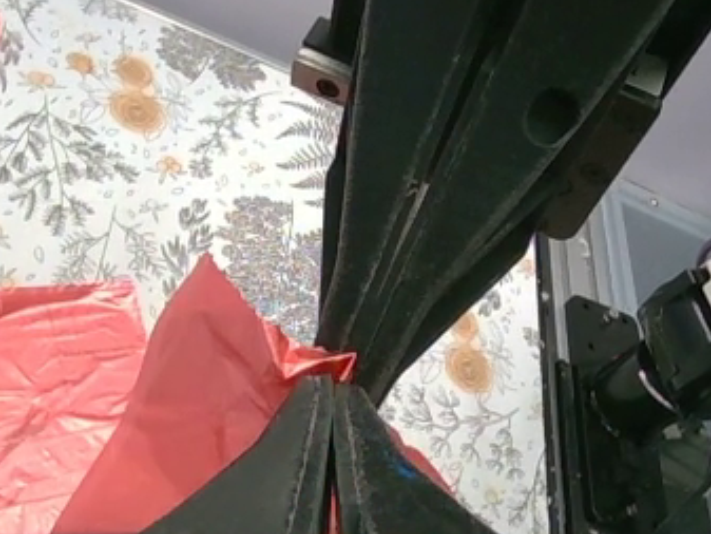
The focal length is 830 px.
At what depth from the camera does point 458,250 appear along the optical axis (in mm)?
147

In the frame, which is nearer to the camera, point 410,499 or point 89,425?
point 410,499

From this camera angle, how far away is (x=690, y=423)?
57.6 cm

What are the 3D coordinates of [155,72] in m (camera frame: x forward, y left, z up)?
(0.630, 0.152, 0.147)

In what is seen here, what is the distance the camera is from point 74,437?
1.449ft

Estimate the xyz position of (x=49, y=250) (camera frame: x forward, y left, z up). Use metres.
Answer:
(0.502, 0.187, 0.010)

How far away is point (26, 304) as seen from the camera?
473mm

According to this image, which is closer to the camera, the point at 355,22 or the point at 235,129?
the point at 355,22

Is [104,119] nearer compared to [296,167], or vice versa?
[104,119]

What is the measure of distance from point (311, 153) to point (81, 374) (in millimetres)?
273

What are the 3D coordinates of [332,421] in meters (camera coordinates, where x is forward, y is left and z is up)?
(0.118, 0.003, -0.022)

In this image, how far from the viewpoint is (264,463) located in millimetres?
100

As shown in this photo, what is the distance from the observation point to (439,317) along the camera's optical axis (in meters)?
0.177

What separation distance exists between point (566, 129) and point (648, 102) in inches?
1.24

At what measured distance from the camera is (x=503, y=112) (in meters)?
0.140

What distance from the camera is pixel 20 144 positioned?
537mm

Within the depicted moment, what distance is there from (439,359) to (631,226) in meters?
0.313

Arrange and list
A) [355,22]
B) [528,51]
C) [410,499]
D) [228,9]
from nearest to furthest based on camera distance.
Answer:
1. [410,499]
2. [528,51]
3. [355,22]
4. [228,9]

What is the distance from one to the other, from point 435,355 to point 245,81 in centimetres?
27.0

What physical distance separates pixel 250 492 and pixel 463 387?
0.508 metres

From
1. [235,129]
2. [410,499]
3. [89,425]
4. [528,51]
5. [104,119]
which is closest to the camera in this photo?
[410,499]

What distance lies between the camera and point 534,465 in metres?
0.575

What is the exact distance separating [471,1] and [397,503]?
83mm
